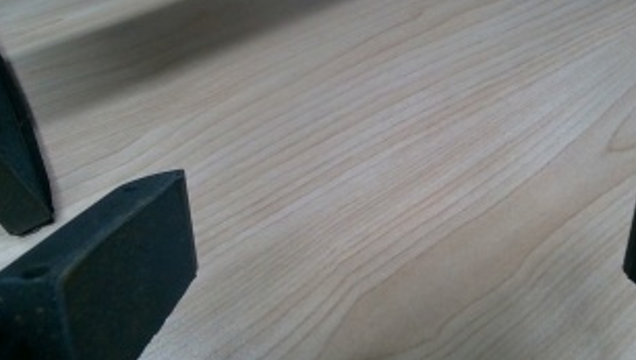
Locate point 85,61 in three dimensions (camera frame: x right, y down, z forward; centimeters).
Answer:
(-10.6, -5.5, 21.6)

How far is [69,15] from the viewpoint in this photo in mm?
255

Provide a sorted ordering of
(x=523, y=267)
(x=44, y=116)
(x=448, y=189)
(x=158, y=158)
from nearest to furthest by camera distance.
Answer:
(x=523, y=267)
(x=448, y=189)
(x=158, y=158)
(x=44, y=116)

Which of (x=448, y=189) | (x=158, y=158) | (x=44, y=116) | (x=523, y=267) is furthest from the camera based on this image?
(x=44, y=116)

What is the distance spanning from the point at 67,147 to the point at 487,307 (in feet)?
0.507

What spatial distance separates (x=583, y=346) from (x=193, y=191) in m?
0.117

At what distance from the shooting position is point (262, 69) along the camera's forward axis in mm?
191

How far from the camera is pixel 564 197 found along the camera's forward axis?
12.4 centimetres

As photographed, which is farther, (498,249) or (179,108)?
(179,108)

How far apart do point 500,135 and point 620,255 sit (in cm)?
5.2

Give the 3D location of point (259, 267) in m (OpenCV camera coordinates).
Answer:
(-0.015, 0.024, 0.126)

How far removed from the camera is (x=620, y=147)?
0.435 ft

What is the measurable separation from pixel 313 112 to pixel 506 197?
75mm

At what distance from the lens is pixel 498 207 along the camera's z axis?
0.125 m

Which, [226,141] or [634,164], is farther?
[226,141]

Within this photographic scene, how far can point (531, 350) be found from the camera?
0.098 meters

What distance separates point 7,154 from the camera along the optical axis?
16.8cm

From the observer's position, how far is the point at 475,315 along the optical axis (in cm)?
10.6

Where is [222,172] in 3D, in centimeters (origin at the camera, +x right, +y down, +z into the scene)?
(-3.1, -0.3, 15.3)

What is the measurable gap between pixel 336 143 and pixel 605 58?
4.41 inches

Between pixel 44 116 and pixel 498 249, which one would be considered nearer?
pixel 498 249

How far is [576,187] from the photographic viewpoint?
126mm

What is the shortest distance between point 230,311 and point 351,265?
33 mm
